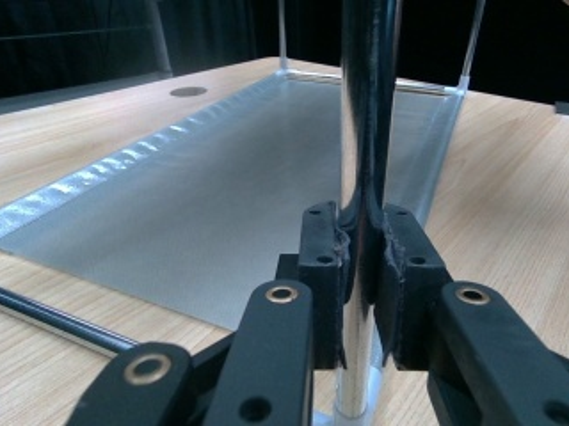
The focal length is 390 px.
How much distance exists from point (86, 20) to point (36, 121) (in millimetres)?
1493

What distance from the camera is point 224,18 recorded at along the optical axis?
86.44 inches

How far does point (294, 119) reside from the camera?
0.438 metres

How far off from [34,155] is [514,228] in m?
0.413

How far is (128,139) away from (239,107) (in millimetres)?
139

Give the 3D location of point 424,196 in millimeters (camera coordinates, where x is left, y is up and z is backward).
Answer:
(-106, 13, -286)

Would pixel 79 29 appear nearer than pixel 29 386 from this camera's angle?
No

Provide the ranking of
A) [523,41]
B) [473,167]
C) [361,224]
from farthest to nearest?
[523,41]
[473,167]
[361,224]

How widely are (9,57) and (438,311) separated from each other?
1.914 m

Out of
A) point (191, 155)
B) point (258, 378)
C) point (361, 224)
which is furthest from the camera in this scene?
point (191, 155)

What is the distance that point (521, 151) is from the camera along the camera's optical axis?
1.139 feet

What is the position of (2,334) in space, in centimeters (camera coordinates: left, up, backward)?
(13.4, -5.8, -19.4)

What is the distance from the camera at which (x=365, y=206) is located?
84 millimetres

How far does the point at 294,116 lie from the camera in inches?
17.72

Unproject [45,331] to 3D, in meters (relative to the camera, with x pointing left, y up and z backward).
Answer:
(0.115, -0.057, -0.195)

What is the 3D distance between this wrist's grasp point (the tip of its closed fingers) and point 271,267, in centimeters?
11.9

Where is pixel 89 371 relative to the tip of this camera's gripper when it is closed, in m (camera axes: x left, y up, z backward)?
(0.103, -0.061, -0.061)

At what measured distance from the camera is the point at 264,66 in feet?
2.232

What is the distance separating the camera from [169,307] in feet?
0.664

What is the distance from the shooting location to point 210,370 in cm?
6.7

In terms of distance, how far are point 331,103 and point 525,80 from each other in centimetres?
60.3

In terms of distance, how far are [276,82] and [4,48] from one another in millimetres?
1454

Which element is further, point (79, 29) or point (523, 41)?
point (79, 29)

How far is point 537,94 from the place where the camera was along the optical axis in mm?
814

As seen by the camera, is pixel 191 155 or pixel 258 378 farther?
pixel 191 155

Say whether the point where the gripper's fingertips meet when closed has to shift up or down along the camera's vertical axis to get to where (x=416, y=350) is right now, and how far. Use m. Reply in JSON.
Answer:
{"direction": "down", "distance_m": 0.021}

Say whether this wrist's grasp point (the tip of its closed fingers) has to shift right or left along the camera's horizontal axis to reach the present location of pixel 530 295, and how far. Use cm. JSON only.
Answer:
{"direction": "right", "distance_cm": 11.2}
